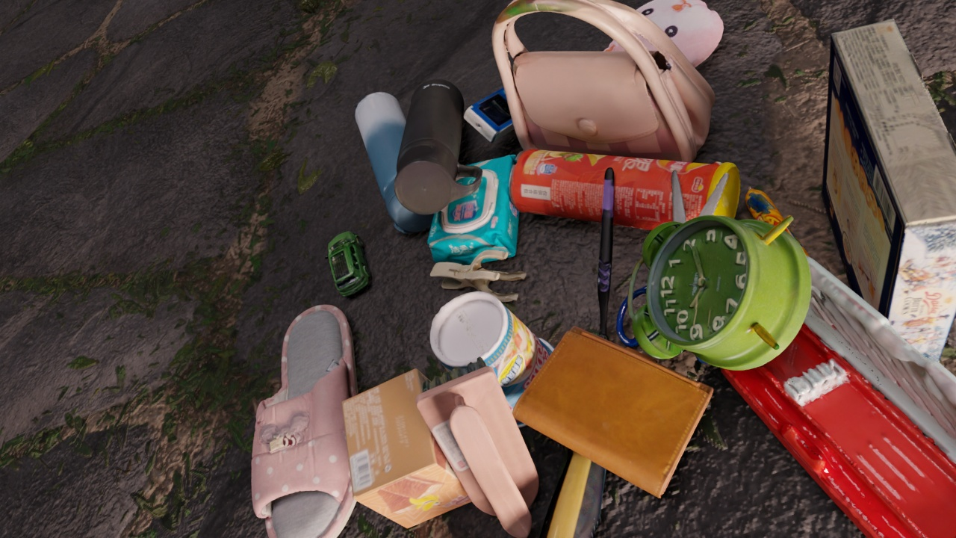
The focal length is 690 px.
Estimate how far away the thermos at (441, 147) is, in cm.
77.7
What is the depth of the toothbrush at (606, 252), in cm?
62.4
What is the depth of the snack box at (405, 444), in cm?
59.6
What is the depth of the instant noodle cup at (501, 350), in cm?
60.6
